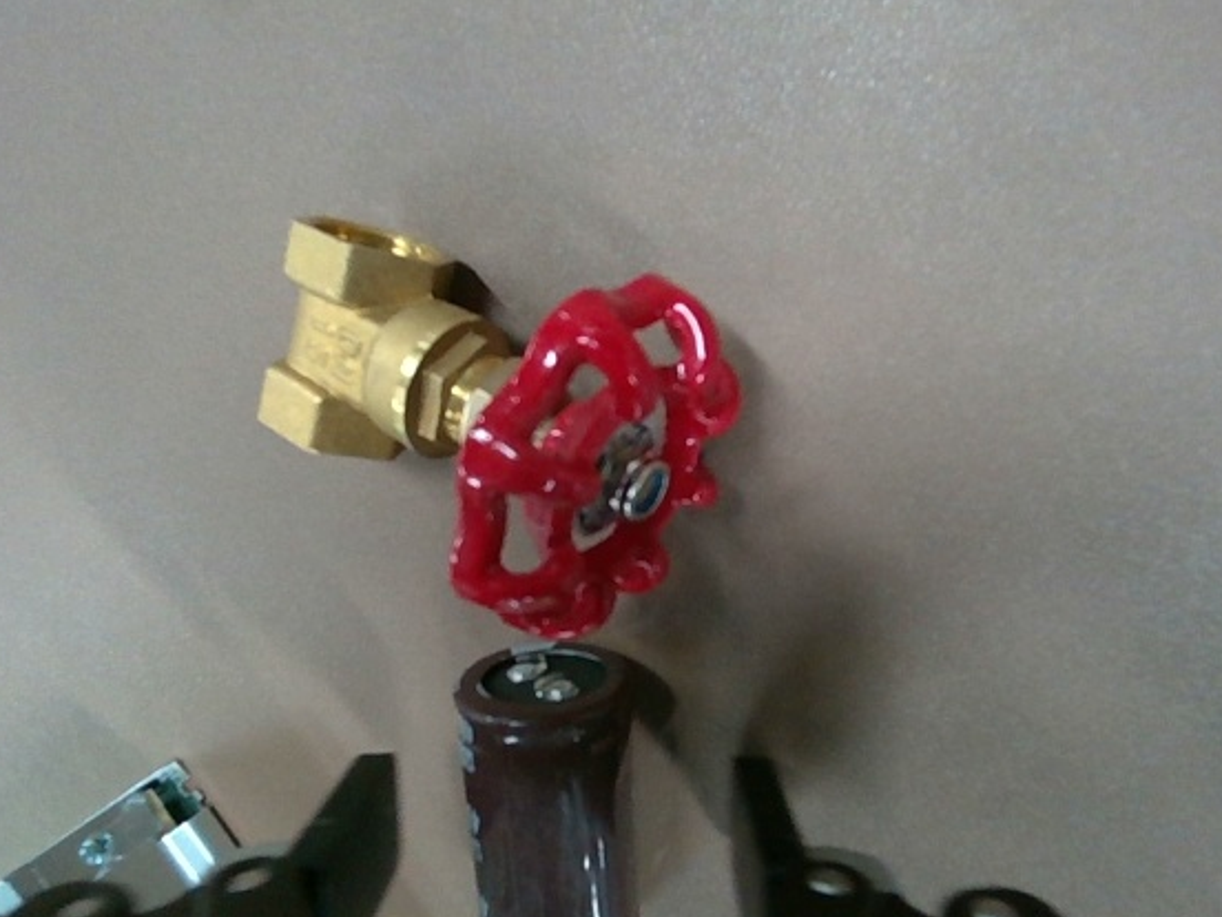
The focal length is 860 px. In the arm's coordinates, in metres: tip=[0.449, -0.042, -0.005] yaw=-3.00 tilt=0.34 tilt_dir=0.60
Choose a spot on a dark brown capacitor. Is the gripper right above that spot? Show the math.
Dark brown capacitor: at (547, 707)
Where the gripper would land: (562, 825)
Gap right in the image ≈ 0.007 m
Gap up in the image ≈ 0.036 m
Image right, in the arm's axes = (cos(yaw), sin(yaw)) = (cos(-3.00), sin(-3.00)) = (-0.990, -0.141)
Image up, in the arm's axes = (-sin(yaw), cos(yaw)) = (0.141, -0.990)
Move = gap right × image right + gap up × image up = 0.007 × (-0.990, -0.141) + 0.036 × (0.141, -0.990) = (-0.002, -0.037) m
New position = tip + move = (0.449, -0.042) + (-0.002, -0.037) = (0.447, -0.079) m
Length of the move = √((-0.002)² + (-0.037)²) = 0.037 m
Lined up (within 0.02 m)? 0.037 ≥ 0.02, so no
